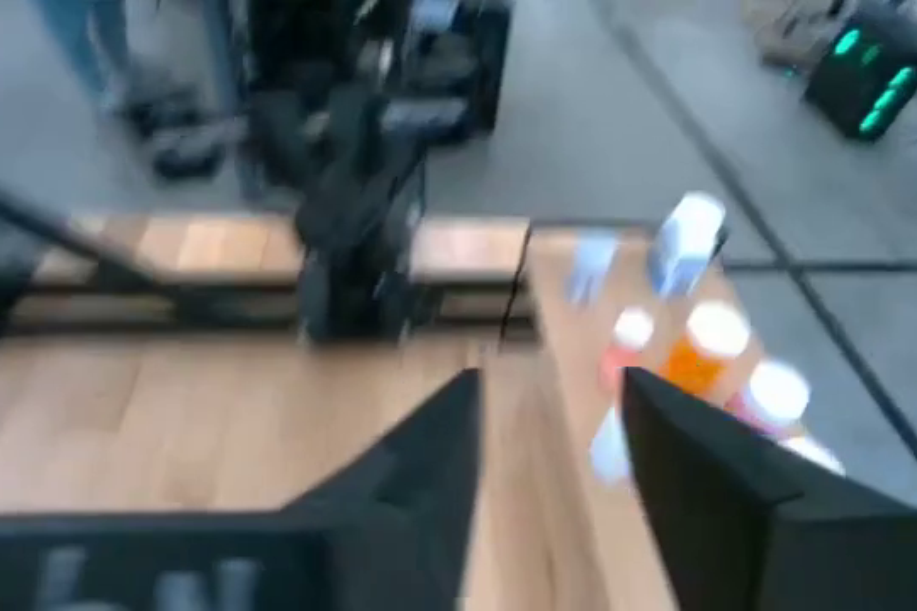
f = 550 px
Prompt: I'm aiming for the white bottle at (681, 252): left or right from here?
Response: Going by the photo, right.

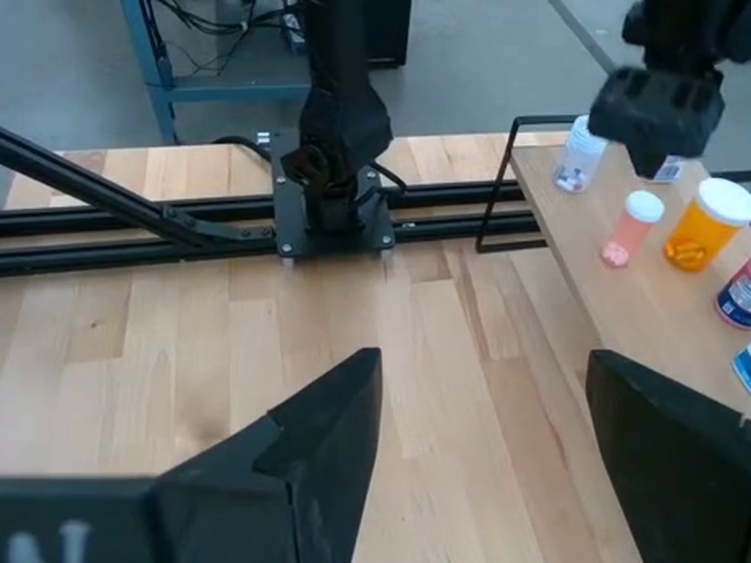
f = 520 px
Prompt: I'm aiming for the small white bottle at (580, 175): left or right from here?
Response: Going by the photo, right.

